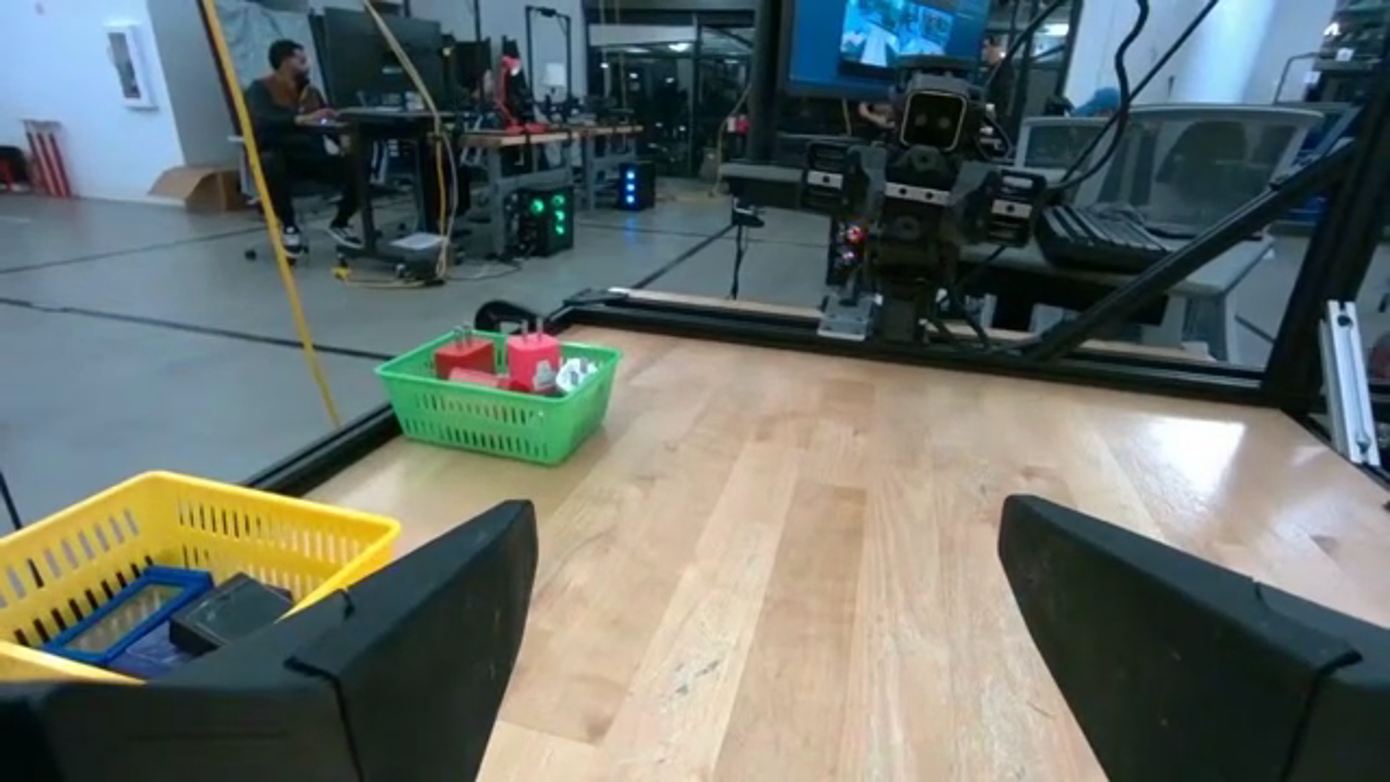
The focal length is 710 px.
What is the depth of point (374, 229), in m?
4.459
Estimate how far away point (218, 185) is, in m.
5.426
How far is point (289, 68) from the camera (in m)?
4.260
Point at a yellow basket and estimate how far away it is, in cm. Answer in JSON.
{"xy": [170, 520], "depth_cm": 35.6}
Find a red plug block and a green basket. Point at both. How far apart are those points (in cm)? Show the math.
Red plug block: at (465, 355), depth ~ 54.3 cm
Green basket: at (465, 415), depth ~ 50.0 cm
Difference in the image plane ~ 4.8 cm
Depth difference = 54.3 - 50.0 = 4.3 cm
Total distance = sqrt(difference in the image plane**2 + depth difference**2) = sqrt(4.8**2 + 4.3**2) = 6.4 cm
